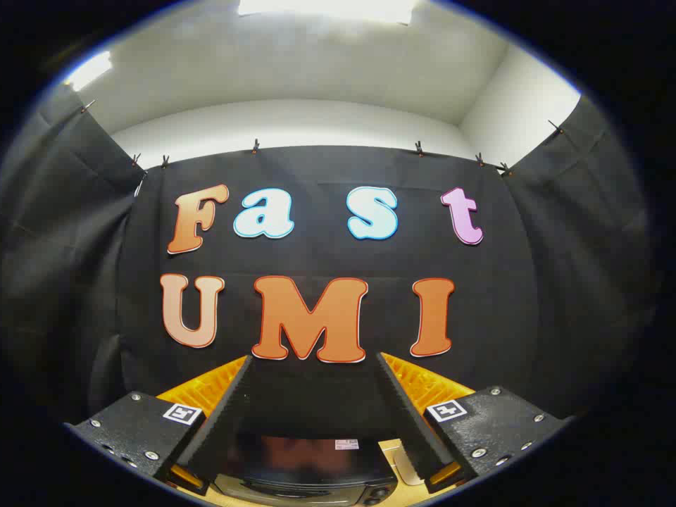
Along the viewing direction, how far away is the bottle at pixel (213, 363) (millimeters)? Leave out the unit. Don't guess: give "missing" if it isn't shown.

missing

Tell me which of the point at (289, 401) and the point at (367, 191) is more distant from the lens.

point at (367, 191)

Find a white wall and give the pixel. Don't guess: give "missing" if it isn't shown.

(291, 126)

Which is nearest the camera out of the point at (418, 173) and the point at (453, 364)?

point at (453, 364)

